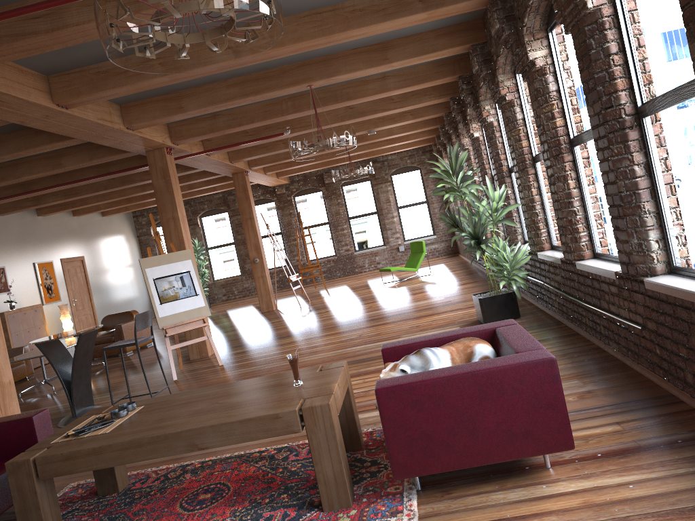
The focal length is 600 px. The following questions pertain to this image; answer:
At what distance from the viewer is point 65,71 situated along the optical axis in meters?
5.68

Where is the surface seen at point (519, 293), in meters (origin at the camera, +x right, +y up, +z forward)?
(1.91, -0.67, 6.67)

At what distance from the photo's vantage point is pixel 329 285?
641 inches

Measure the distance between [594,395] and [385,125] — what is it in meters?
8.06

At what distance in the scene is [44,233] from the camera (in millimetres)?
13597

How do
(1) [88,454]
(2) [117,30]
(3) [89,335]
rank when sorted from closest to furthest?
(2) [117,30]
(1) [88,454]
(3) [89,335]

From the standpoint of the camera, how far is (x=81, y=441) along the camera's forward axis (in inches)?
127

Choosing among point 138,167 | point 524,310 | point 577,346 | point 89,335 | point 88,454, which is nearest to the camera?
point 88,454

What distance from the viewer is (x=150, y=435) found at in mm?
3062

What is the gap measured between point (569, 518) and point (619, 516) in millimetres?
195

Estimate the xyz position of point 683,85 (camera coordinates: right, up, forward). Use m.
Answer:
(1.75, 0.77, 3.13)

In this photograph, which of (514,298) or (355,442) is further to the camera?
(514,298)

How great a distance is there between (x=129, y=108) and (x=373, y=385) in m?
4.42

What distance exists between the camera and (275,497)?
328cm

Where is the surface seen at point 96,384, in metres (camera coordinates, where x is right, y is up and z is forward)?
(-3.47, -2.11, 8.31)

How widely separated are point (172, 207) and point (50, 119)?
2739mm

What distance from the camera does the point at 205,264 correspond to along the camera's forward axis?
17.8 meters

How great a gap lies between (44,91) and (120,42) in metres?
3.44

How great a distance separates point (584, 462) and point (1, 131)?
23.6 feet

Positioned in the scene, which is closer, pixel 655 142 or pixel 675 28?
pixel 675 28

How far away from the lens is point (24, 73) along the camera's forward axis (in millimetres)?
5327

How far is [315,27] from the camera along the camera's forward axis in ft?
17.9
